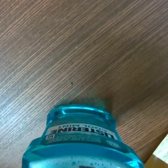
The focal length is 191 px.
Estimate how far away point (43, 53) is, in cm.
22.2
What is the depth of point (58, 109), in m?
0.22
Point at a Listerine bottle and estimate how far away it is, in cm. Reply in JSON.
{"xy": [82, 157], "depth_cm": 10.6}
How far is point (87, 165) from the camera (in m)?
0.10
